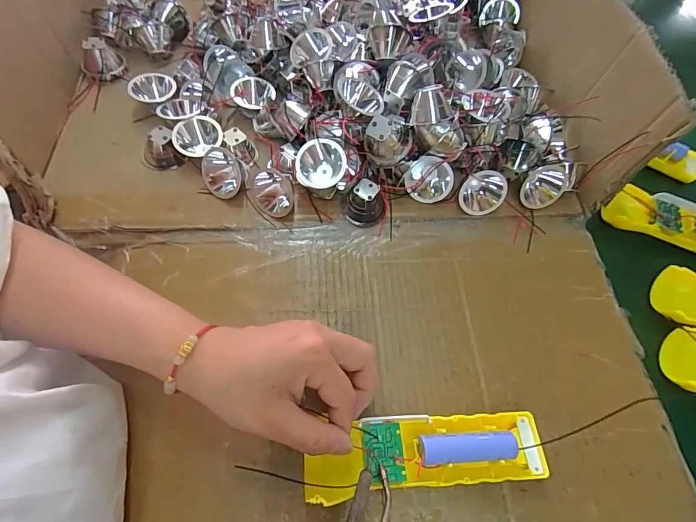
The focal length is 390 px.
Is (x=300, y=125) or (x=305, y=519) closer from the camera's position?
(x=305, y=519)

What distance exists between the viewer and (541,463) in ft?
0.84

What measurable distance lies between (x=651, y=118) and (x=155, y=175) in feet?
1.35

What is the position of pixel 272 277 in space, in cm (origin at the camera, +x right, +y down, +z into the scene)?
(-6.5, 1.4, 33.2)

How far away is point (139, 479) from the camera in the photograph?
260 mm

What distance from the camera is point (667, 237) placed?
13.91 inches

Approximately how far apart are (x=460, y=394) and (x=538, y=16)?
0.40 meters

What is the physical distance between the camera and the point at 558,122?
14.58 inches

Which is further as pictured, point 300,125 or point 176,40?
point 176,40

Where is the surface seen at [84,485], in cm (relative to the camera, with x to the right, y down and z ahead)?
(-14.0, 11.9, 20.6)

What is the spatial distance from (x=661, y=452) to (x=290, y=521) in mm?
258

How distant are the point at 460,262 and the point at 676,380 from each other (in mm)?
179

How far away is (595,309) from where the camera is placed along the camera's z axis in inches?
12.70

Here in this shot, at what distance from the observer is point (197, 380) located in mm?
221

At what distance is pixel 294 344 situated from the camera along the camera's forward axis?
22.7 centimetres

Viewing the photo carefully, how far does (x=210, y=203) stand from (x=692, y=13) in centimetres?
260.8

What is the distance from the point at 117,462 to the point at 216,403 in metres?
0.08

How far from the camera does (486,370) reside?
30.2 centimetres

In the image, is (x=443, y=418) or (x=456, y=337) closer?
(x=443, y=418)

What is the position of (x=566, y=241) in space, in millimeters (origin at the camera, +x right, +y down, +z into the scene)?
(198, -17, 352)

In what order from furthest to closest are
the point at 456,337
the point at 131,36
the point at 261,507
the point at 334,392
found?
the point at 131,36
the point at 456,337
the point at 261,507
the point at 334,392

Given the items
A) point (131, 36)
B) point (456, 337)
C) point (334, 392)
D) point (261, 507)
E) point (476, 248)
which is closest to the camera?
point (334, 392)

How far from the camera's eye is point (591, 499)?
0.26 meters
